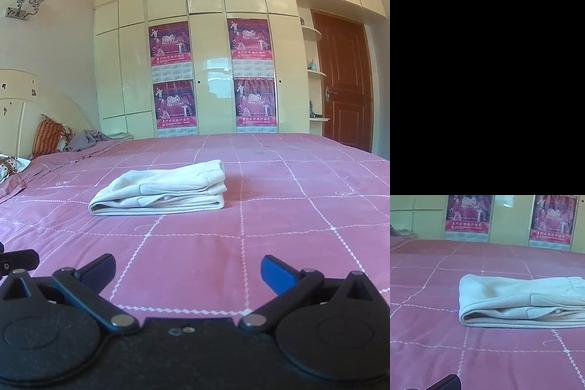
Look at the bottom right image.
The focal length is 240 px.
Question: Report the depth value at the cream pants near (x=529, y=304). In feet, please.
Answer: 1.5ft

Question: How much greater is the camera distance to pixel (x=520, y=253) than to the pink bedspread near (x=526, y=376) in feet?
Answer: 3.7ft

Question: How much distance separates the camera from pixel (x=552, y=370) in feet?
Answer: 1.1ft

Question: does the camera sit more than 10ft from pixel (x=409, y=196)
Reply YES or NO.
Answer: NO

